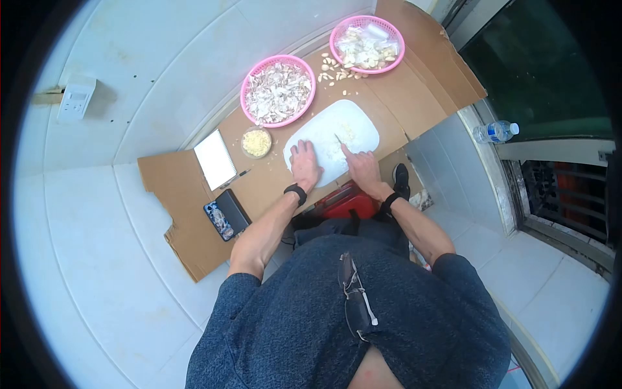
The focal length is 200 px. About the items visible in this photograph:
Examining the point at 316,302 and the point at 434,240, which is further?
the point at 434,240

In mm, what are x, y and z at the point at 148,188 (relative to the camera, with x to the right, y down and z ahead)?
(-546, -41, 471)

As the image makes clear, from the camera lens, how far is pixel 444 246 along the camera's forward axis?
0.357 metres

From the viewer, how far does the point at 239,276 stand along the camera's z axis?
30.2cm

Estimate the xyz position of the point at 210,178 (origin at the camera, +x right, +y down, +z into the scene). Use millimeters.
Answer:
(-418, -89, 700)

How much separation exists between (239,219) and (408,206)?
0.563 metres

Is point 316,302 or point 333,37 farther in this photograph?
point 333,37

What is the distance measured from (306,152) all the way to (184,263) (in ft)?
1.680

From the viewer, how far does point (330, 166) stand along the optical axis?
0.651 metres

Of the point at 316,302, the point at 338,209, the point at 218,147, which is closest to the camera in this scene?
the point at 316,302

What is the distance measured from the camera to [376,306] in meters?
0.195

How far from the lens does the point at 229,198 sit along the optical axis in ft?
2.250

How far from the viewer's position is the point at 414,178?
132.6cm

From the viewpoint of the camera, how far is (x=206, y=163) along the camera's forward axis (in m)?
0.696

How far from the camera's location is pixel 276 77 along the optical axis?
54.4cm

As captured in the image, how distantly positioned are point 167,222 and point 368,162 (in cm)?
65.0

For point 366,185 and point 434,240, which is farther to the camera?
point 366,185

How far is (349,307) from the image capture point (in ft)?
0.655

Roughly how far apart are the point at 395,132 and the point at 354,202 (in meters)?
0.460

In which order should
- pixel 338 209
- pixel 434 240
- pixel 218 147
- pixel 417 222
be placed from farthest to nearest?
pixel 338 209 → pixel 218 147 → pixel 417 222 → pixel 434 240

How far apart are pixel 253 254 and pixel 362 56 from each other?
0.648 meters

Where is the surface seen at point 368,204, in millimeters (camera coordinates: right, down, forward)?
(258, 17, 974)

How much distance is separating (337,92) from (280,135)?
0.248 meters
